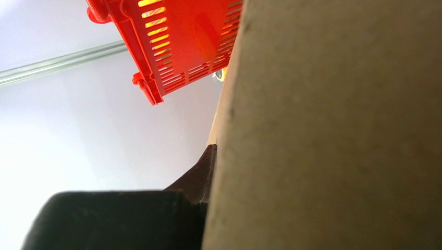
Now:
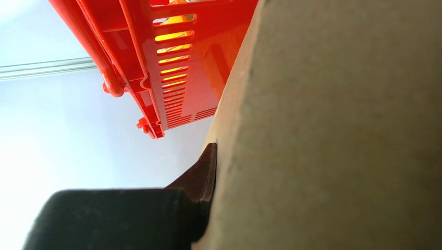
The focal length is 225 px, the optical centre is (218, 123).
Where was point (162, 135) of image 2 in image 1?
[161, 100]
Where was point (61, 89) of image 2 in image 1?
[61, 85]
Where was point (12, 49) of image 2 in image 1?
[9, 51]
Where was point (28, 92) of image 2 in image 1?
[32, 93]
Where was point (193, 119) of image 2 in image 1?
[187, 79]
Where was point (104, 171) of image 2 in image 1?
[115, 157]
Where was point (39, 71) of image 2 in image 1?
[38, 71]
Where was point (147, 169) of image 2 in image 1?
[156, 149]
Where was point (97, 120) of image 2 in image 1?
[101, 110]
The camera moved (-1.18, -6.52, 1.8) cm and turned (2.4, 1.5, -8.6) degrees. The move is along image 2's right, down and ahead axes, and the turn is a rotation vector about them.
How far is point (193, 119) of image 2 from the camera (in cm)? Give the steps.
Same point in image 1: (187, 79)
Lens distortion: small
With the camera's turn undone = (187, 79) rotated by (-2.4, -1.5, 8.6) degrees = (187, 84)
Parallax in y = 84 − 119 = -35 px
Pixels from centre = 84 − 123 = -39 px
Depth = (focal length × move down − pixels from centre × move ahead) ÷ parallax = (225 × (-6.52) − (-39) × 1.8) ÷ (-35) = (-1467 − (-70.2)) ÷ (-35) = -1396.8 ÷ (-35) = 39.9 cm
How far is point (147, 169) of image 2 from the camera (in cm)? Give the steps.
Same point in image 1: (156, 149)
Lens distortion: small
With the camera's turn undone = (156, 149) rotated by (-2.4, -1.5, 8.6) degrees = (145, 149)
Parallax in y = 149 − 169 = -20 px
Pixels from centre = 149 − 123 = 26 px
Depth = (focal length × move down − pixels from centre × move ahead) ÷ parallax = (225 × (-6.52) − 26 × 1.8) ÷ (-20) = (-1467 − 46.8) ÷ (-20) = -1513.8 ÷ (-20) = 75.7 cm
